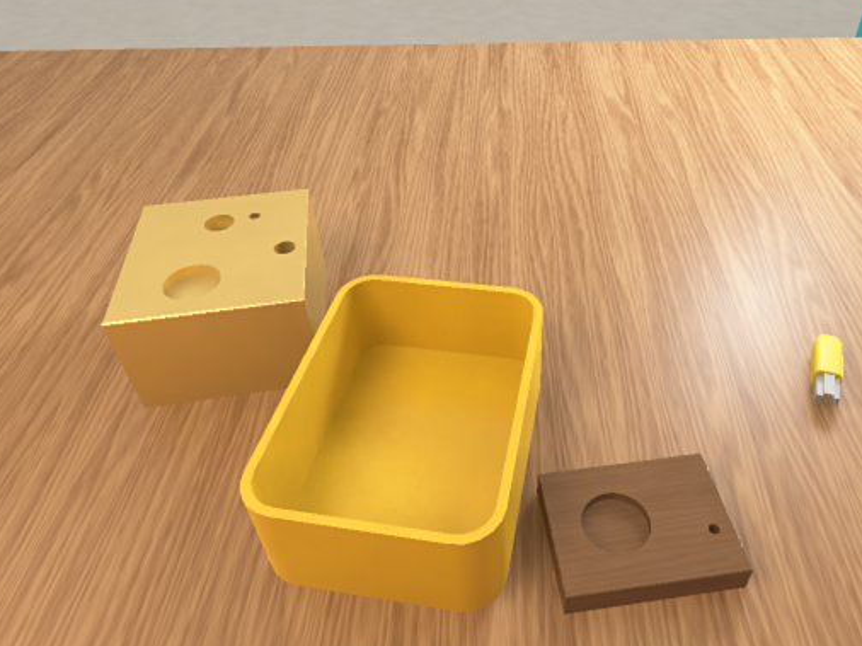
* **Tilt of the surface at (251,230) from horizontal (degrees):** 0
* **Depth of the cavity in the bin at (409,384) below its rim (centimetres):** 4.9
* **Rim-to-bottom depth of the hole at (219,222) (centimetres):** 0.8
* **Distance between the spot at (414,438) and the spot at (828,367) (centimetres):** 22.4
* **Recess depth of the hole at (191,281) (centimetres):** 0.6
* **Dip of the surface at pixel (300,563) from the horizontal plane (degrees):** 90
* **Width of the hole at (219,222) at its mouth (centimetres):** 1.7
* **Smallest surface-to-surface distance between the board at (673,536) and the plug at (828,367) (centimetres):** 8.0
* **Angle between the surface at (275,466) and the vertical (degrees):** 0
